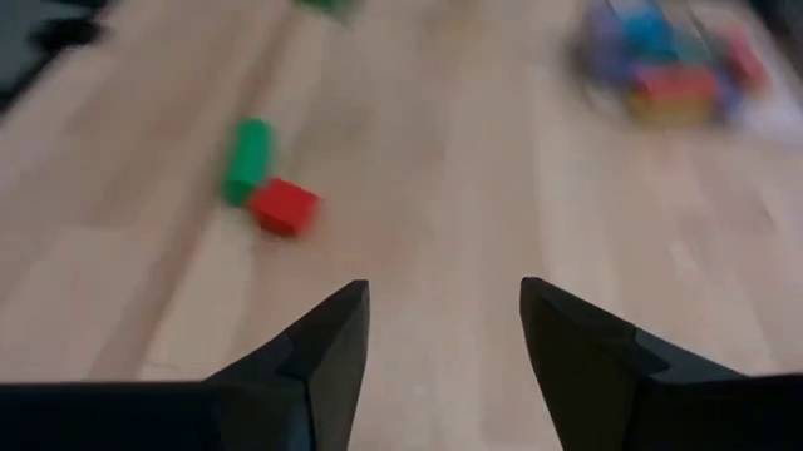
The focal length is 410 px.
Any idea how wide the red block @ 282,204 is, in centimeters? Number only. 4.0
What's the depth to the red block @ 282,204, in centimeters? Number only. 26.4
